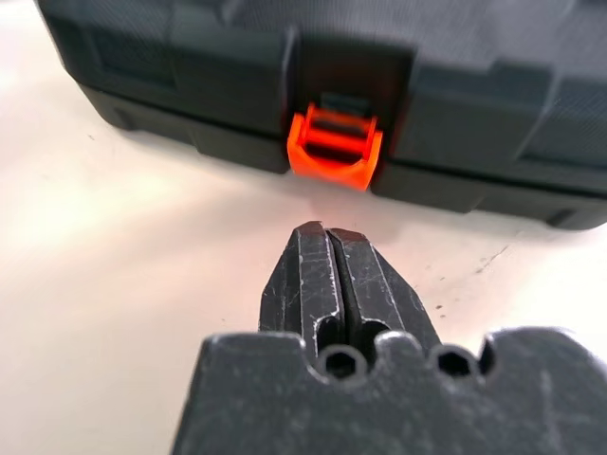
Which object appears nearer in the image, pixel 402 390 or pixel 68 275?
pixel 402 390

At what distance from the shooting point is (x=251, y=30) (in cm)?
11.3

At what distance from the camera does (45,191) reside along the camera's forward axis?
0.150 meters

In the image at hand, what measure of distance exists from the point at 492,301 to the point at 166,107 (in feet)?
0.448

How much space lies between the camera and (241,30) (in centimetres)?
11.4

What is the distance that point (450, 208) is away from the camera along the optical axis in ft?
0.476

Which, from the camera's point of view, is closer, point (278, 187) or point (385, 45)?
point (385, 45)

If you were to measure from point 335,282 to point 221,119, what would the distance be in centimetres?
9.1

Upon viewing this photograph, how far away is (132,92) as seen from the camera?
140mm

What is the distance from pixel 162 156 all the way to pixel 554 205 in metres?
0.154

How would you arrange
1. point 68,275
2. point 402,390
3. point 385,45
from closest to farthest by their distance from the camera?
1. point 402,390
2. point 385,45
3. point 68,275

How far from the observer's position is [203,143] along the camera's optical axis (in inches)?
6.03

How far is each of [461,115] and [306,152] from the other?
1.89 inches

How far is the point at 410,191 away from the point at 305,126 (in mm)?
47

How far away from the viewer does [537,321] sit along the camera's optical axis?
117 millimetres

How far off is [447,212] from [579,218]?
46 millimetres

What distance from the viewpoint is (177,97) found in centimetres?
13.4

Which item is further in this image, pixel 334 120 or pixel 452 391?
pixel 334 120

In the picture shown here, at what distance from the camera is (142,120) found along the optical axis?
0.157 meters

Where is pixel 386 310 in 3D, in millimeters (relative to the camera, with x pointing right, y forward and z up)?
(15, 63, -15)

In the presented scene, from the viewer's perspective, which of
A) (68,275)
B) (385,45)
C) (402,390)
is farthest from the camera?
(68,275)

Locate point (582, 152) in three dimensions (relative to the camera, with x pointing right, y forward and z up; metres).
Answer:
(0.087, 0.115, 0.022)

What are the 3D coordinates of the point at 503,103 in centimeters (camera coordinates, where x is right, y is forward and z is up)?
(5.8, 10.6, 3.4)
